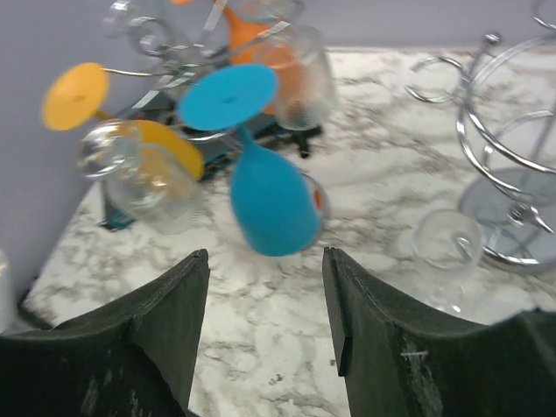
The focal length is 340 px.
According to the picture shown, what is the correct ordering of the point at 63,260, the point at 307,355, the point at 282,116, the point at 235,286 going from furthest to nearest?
1. the point at 63,260
2. the point at 235,286
3. the point at 307,355
4. the point at 282,116

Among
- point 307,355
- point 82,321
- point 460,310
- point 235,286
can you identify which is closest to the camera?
point 82,321

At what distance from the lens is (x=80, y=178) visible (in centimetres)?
82.8

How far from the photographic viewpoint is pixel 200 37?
86.5 centimetres

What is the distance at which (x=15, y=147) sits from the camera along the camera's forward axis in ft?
2.300

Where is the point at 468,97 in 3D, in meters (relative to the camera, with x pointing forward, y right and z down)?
(0.288, 0.161, -0.094)

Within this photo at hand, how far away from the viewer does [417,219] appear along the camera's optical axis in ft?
1.645

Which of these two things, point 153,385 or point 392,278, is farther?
point 392,278

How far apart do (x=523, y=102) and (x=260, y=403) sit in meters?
0.593

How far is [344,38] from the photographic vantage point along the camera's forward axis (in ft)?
2.296

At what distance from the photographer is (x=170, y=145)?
1.342 feet

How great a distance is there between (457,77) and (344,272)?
0.602m

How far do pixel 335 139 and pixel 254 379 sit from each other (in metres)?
0.413

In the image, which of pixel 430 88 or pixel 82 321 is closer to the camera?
pixel 82 321

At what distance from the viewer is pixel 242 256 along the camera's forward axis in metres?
0.579

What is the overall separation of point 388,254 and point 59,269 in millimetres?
671

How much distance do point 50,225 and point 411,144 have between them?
79.2cm

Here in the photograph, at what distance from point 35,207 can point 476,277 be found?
0.859 m

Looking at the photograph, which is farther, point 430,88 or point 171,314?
point 430,88

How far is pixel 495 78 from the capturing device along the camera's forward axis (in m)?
0.557

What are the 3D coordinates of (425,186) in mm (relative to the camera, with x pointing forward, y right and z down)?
(518, 225, -34)

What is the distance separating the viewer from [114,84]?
0.861 metres

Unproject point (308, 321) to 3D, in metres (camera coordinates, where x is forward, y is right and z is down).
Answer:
(0.493, 0.044, 0.164)
